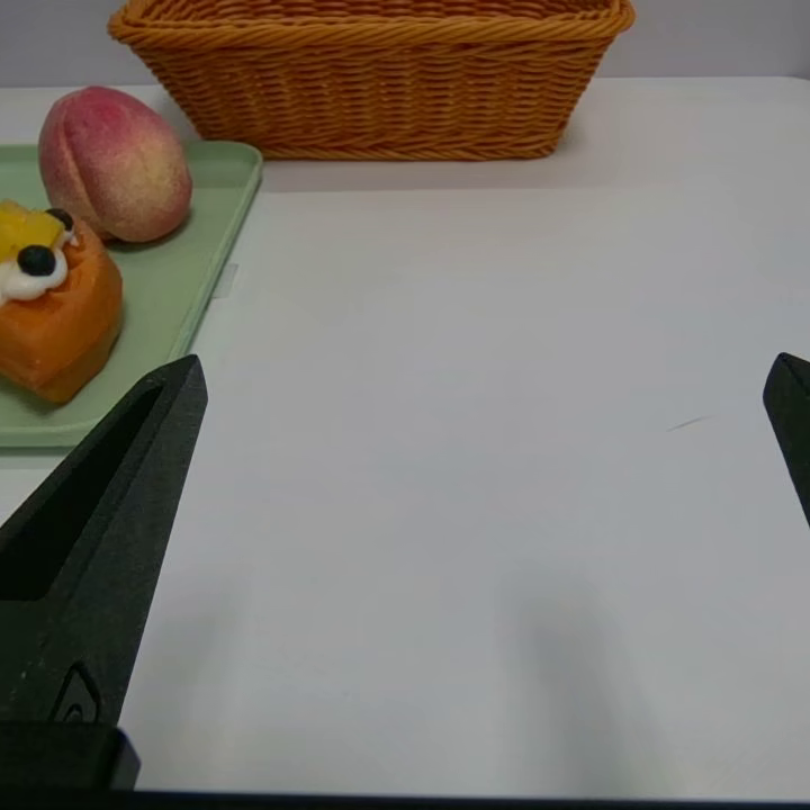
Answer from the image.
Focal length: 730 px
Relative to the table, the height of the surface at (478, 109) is 3.6 cm.
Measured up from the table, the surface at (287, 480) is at 0.0 cm.
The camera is 18.8 cm above the table.
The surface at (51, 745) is 13.1 cm above the table.
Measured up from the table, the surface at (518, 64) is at 6.4 cm.
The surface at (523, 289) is 0.0 cm above the table.
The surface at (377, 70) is 6.3 cm above the table.
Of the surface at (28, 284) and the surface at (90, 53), the surface at (28, 284) is higher.
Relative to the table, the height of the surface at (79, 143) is 6.1 cm.
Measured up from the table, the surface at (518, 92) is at 4.6 cm.
